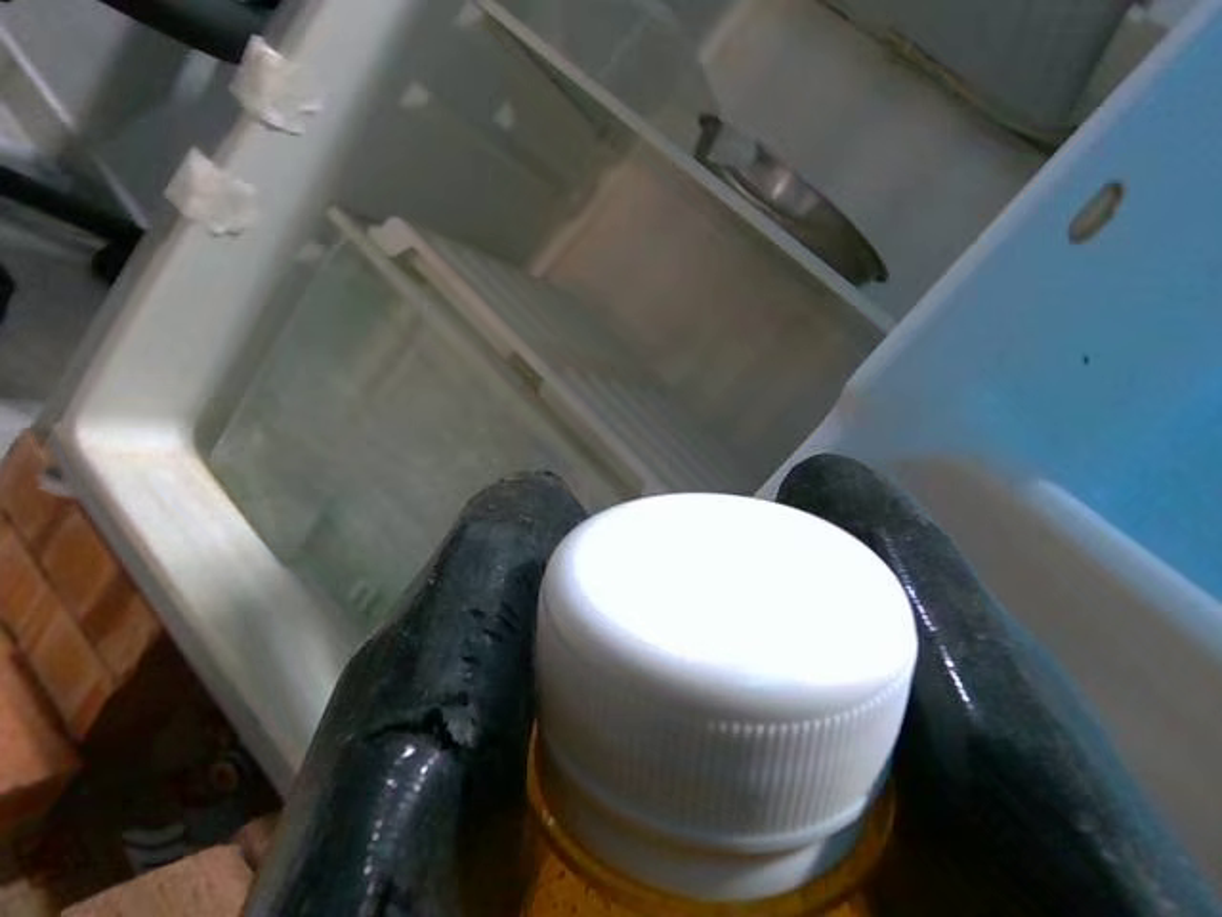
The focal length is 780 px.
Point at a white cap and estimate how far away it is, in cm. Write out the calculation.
Position in the image: (728, 640)
Opposite edges: (541, 697), (907, 697)
Size in the image = 907 − 541 = 366 px
Real size ≈ 2.8 cm
Depth = focal length × real size / size in the image = 780 × 2.8 / 366 = 6.0 cm
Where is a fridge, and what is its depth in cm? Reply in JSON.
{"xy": [455, 266], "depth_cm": 55.0}
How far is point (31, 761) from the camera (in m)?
0.54
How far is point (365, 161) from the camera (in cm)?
55.7
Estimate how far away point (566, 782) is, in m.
0.06
